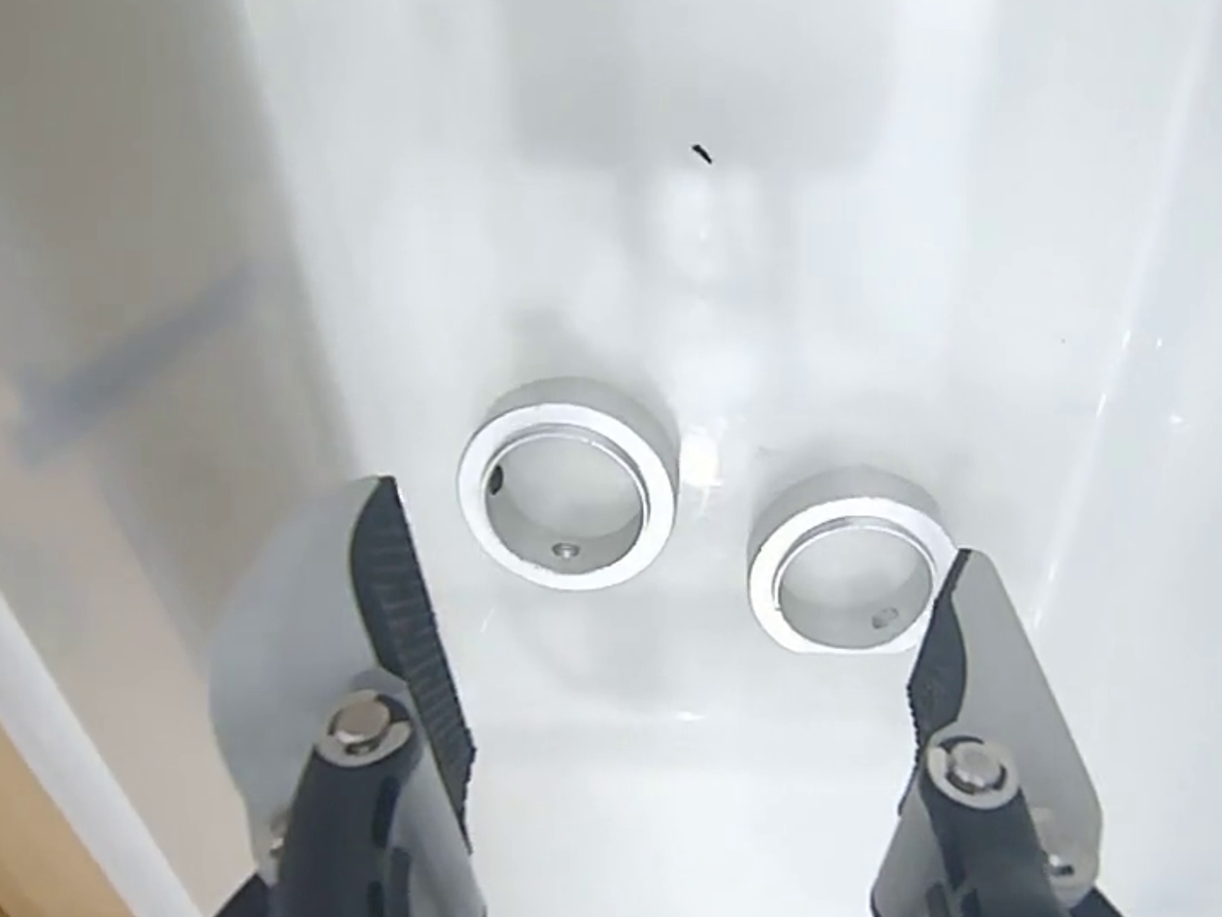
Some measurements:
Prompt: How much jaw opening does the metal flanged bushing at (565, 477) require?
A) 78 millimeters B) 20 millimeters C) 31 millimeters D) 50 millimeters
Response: D

